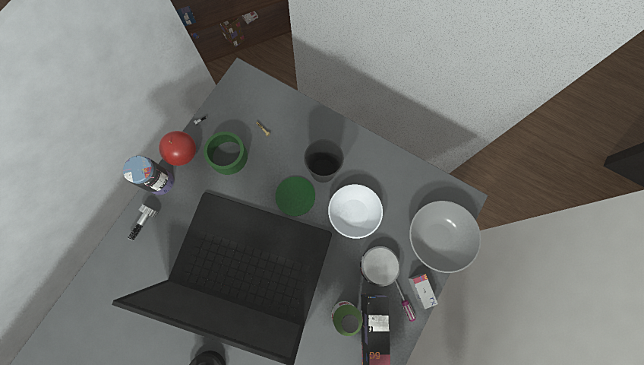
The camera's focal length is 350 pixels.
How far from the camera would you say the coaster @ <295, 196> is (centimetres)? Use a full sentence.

The coaster @ <295, 196> has a depth from the camera of 83.4 cm.

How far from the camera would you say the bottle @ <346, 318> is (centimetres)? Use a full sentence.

The bottle @ <346, 318> has a depth from the camera of 62.9 cm.

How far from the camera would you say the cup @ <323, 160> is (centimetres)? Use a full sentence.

The cup @ <323, 160> has a depth from the camera of 85.7 cm.

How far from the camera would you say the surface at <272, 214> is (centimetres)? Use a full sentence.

The surface at <272, 214> has a depth from the camera of 81.5 cm.

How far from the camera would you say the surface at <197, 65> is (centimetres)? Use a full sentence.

The surface at <197, 65> has a depth from the camera of 110.3 cm.

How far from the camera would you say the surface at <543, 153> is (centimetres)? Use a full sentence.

The surface at <543, 153> has a depth from the camera of 171.9 cm.

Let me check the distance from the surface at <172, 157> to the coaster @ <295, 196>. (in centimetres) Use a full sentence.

The straight-line distance between the surface at <172, 157> and the coaster @ <295, 196> is 28.7 cm.

